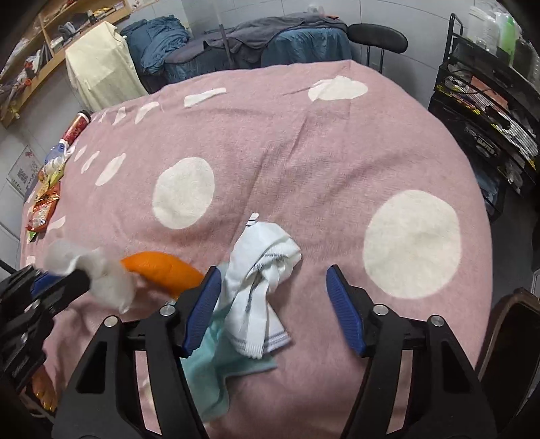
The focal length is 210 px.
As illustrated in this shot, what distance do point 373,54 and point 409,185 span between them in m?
1.090

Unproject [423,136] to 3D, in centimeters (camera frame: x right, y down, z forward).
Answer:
(12.6, -6.9, 13.3)

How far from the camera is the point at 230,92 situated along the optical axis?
23.7cm

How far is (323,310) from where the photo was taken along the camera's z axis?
0.369 ft

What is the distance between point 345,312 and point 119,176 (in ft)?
0.967

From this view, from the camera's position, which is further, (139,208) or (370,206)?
(139,208)

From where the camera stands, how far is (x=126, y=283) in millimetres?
102

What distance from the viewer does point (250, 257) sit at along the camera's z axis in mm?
115

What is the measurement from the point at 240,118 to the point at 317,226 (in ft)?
0.452

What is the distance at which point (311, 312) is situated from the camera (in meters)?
0.116

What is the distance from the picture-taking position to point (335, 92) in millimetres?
177

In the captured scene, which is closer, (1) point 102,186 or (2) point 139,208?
(2) point 139,208

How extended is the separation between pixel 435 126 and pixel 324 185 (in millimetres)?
149

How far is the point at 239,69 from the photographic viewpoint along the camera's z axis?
673 mm

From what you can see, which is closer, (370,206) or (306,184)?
(370,206)

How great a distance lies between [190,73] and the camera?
958 mm

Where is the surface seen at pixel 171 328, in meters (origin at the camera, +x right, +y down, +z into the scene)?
(-0.040, 0.043, 0.066)

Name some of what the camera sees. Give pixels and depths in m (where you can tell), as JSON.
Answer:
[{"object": "teal cloth", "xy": [216, 368], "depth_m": 0.094}, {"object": "orange peel", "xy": [162, 270]}, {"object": "red can", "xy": [76, 126]}]
